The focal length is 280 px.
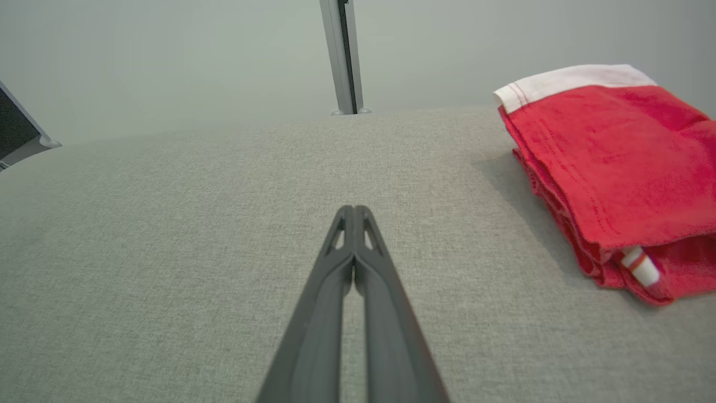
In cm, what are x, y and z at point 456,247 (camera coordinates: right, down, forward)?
(7.1, 3.5, 19.5)

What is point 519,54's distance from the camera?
22.17 inches

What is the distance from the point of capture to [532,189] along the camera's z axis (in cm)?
21.0

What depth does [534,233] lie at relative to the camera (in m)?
0.198

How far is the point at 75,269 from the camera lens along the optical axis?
22.3cm

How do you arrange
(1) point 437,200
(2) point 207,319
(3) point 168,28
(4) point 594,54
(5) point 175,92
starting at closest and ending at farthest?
1. (2) point 207,319
2. (1) point 437,200
3. (4) point 594,54
4. (3) point 168,28
5. (5) point 175,92

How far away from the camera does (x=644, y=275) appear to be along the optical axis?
0.469 feet

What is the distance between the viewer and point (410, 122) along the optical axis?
0.357m

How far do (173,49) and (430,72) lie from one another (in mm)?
604

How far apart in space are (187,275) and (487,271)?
21.6 cm

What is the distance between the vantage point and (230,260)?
0.208 metres

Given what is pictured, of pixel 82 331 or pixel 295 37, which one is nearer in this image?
pixel 82 331

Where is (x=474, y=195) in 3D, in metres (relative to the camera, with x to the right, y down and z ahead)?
(0.100, -0.002, 0.232)

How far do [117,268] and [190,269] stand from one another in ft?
0.229

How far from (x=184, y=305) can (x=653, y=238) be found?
287 mm

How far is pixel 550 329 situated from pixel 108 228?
369mm

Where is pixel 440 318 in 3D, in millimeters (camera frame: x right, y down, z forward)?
(50, 72, 161)

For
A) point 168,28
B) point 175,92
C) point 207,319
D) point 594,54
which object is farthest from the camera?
point 175,92

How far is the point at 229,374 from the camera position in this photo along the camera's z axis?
0.504 ft

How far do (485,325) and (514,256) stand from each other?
0.056m

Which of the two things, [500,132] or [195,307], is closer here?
[195,307]

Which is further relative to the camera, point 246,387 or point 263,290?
point 263,290

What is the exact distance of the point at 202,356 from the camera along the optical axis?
161 millimetres
